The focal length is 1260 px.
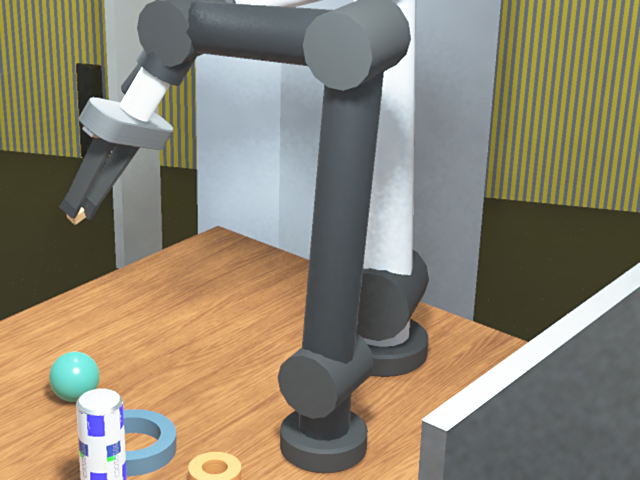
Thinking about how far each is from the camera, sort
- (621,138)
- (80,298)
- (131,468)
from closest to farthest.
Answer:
(131,468)
(80,298)
(621,138)

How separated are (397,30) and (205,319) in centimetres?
70.1

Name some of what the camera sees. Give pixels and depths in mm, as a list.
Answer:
- ball [73, 376]: 1656 mm

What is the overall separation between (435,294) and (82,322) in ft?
4.957

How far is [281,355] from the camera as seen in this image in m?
1.822

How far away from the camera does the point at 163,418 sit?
1.620 m

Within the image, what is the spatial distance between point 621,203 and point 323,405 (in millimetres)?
3208

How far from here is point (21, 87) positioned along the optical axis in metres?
4.790

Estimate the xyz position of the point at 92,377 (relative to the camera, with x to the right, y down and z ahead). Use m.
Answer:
(-0.301, 0.182, 1.670)

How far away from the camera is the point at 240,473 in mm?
1533

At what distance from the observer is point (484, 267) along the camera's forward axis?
13.377ft

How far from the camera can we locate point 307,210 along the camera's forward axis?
2.707 m

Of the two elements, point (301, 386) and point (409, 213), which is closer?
point (301, 386)

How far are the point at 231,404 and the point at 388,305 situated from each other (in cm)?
25.2

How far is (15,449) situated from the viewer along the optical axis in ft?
5.216

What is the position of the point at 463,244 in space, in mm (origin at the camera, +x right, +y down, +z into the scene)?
(374, 12, 3299)

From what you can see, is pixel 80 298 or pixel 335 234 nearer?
pixel 335 234

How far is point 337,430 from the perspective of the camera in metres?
1.563
